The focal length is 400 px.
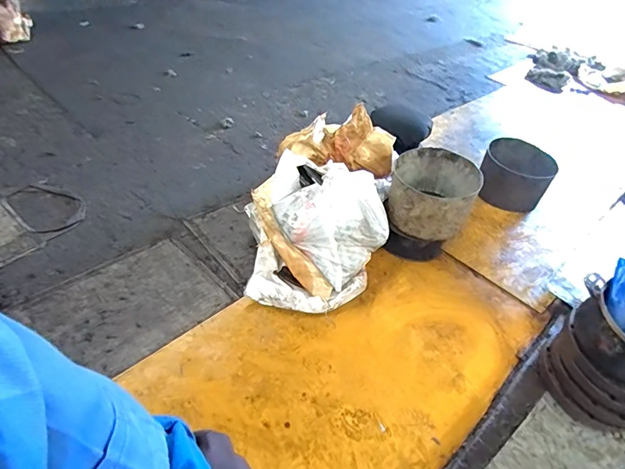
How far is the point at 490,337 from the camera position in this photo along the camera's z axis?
120.3 centimetres

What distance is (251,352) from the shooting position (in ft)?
3.583

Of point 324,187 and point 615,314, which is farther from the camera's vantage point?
point 324,187

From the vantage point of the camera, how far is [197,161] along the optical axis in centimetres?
170.6

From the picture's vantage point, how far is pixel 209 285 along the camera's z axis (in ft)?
4.083

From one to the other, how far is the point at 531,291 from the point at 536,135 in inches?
50.45

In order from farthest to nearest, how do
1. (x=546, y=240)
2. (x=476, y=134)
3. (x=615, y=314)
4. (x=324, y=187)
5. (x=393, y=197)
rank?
1. (x=476, y=134)
2. (x=546, y=240)
3. (x=393, y=197)
4. (x=324, y=187)
5. (x=615, y=314)

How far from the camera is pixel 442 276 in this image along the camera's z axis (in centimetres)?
138.8

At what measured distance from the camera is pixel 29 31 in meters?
2.139

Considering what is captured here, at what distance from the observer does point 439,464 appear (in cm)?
92.7

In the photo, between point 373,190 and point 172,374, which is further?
point 373,190

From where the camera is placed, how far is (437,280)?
4.505ft

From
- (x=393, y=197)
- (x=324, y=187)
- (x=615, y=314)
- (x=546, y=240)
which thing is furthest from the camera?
(x=546, y=240)

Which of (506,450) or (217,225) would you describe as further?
(217,225)

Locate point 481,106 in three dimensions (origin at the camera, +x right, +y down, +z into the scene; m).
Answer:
(1.041, -0.790, 2.443)

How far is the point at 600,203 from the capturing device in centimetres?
174.4

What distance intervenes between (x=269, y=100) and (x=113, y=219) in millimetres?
1212

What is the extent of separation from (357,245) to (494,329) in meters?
0.493

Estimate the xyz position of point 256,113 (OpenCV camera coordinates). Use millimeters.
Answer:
(-304, -653, 2141)

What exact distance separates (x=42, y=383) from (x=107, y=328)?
3.260ft

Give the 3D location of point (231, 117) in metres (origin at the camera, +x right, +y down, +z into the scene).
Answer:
(-0.413, -0.594, 2.014)

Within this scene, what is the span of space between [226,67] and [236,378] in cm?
201.0

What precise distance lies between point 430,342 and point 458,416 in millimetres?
218
